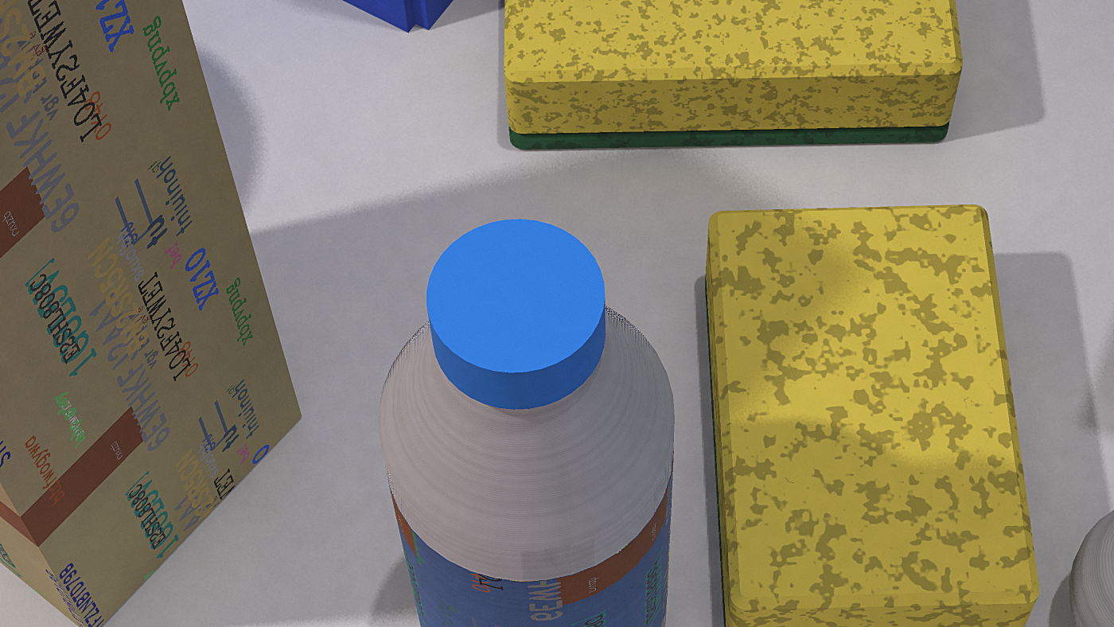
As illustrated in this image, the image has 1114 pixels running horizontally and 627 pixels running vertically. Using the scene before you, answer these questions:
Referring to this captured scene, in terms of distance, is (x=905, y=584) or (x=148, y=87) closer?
(x=148, y=87)

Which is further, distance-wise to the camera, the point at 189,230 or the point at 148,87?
the point at 189,230

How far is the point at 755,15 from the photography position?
519 millimetres

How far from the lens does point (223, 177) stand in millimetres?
410

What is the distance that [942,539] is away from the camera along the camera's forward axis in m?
0.447

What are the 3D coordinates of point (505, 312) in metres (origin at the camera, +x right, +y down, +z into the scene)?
(-0.009, 0.000, 0.350)

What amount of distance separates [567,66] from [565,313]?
0.173 m

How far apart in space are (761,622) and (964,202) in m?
0.135

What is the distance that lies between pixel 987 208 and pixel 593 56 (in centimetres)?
10.6

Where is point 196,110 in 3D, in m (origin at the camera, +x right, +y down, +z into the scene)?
(-0.067, -0.037, 0.389)

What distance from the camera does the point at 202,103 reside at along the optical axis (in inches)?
15.31

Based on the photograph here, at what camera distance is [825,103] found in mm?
521

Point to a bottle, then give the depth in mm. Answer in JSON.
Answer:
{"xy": [529, 442], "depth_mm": 363}

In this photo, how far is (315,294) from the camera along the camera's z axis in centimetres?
51.9

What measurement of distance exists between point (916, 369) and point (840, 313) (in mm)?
22

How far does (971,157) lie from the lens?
53.4 centimetres

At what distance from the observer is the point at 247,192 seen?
1.753 ft

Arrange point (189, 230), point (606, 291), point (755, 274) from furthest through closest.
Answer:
point (606, 291) → point (755, 274) → point (189, 230)
